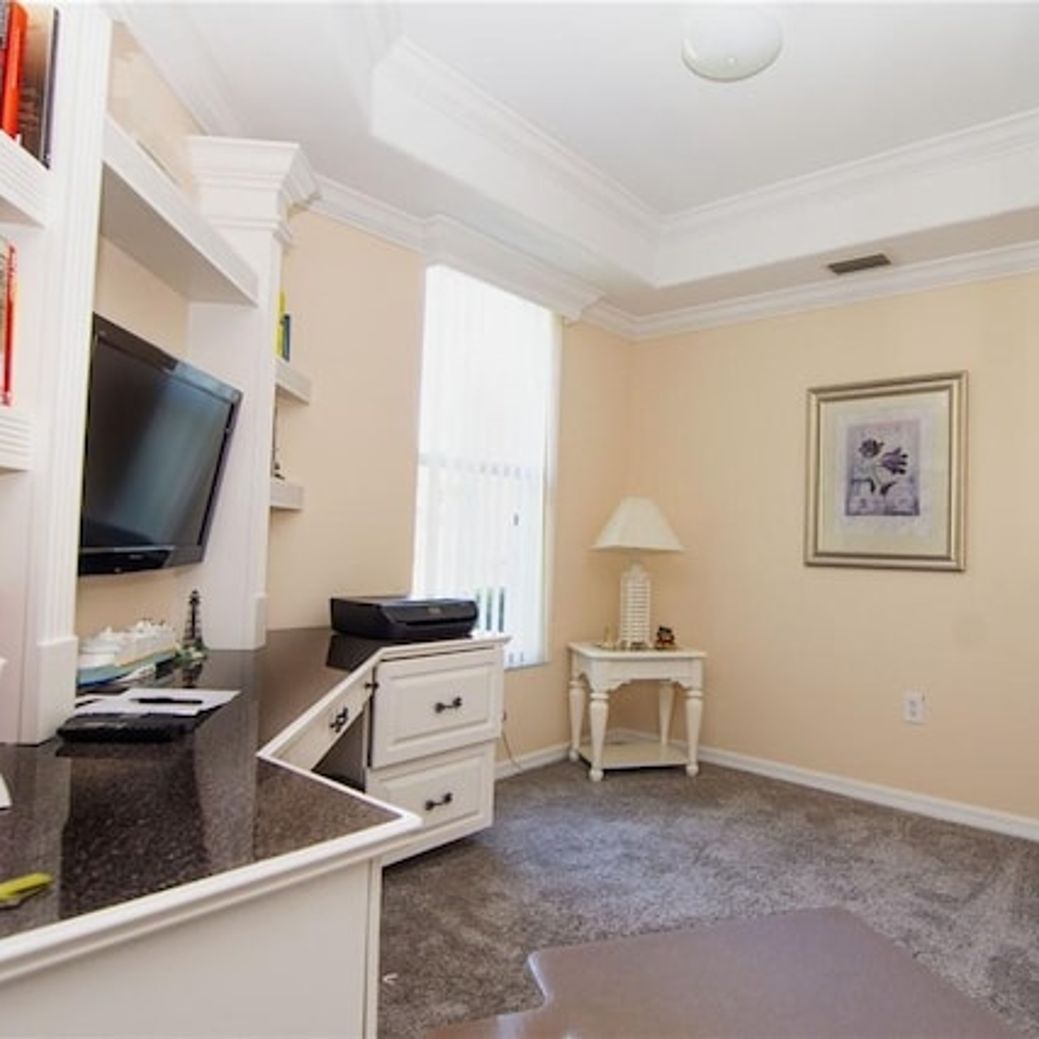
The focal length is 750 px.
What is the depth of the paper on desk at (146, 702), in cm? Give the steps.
Opposite edges: (79, 700), (233, 700)
Physical size ~ 28.5 cm
Size in pixels = 233 - 79 = 154 px
Distance = focal length * physical size / size in pixels = 750 * 28.5 / 154 = 138.8 cm
